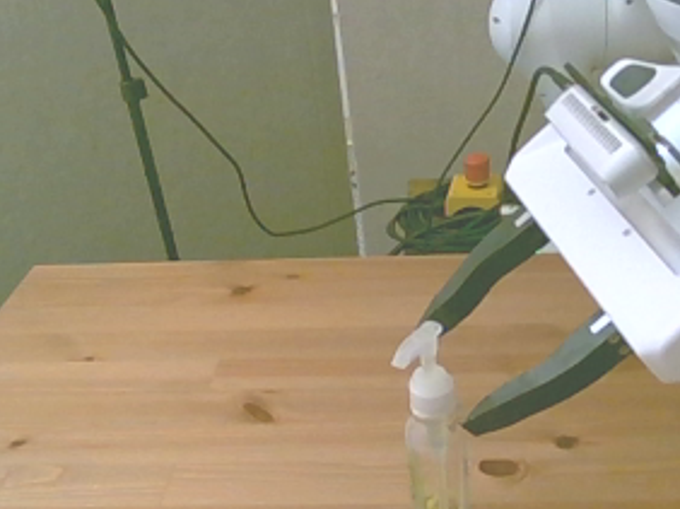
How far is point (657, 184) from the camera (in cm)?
49.7
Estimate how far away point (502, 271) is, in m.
0.575
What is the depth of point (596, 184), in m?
0.538
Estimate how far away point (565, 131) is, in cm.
57.6
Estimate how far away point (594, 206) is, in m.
0.530
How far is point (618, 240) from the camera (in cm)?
50.5
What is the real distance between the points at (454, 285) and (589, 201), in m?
0.100
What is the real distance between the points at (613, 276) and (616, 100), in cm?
11.4
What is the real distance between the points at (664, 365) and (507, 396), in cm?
8.9
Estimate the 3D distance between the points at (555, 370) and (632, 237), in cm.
8.1
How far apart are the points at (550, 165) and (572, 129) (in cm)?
2.6
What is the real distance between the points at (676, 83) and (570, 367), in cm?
16.2
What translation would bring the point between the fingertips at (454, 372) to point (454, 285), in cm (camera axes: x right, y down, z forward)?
0.0, -5.2, 2.2
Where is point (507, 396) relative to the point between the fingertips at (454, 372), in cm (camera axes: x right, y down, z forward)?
2.8, 1.1, -4.9
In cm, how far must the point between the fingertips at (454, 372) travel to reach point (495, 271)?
6.8
